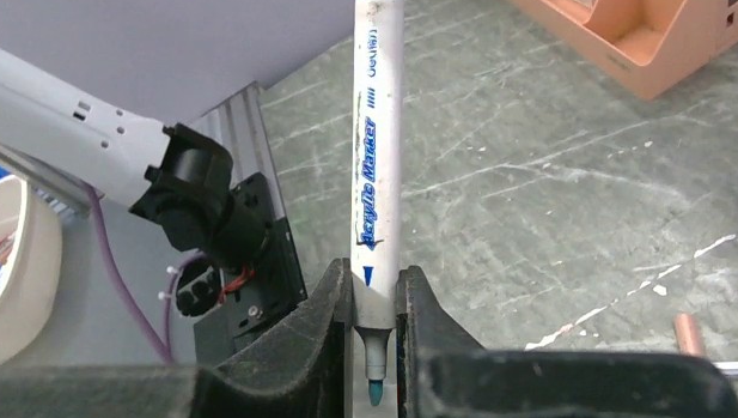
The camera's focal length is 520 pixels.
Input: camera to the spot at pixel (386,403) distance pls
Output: About 39.4 cm
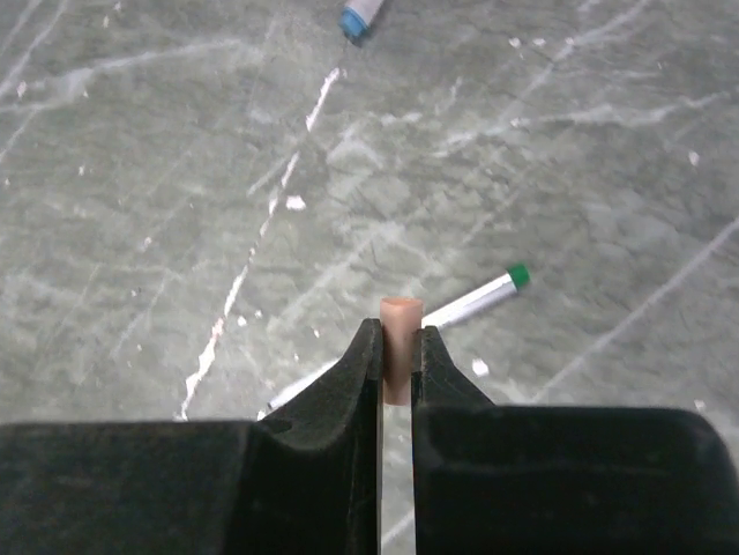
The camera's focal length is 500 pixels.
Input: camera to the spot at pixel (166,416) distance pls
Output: About 24.8 cm
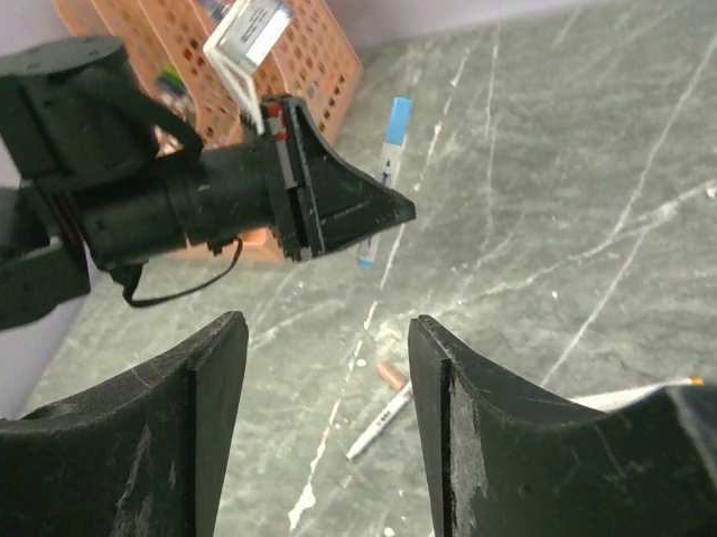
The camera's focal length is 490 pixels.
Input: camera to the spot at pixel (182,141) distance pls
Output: About 26.6 cm
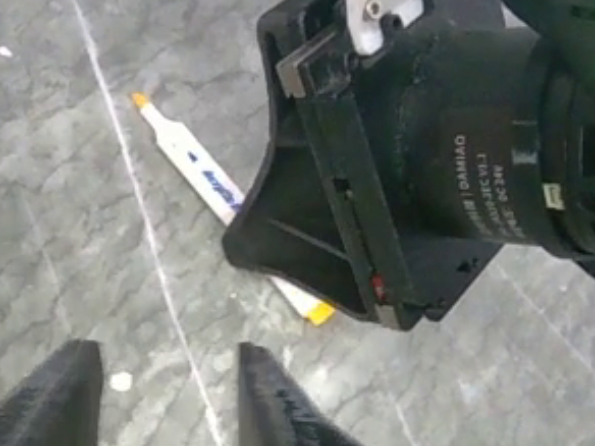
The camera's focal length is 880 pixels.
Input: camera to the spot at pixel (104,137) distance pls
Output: About 32.9 cm
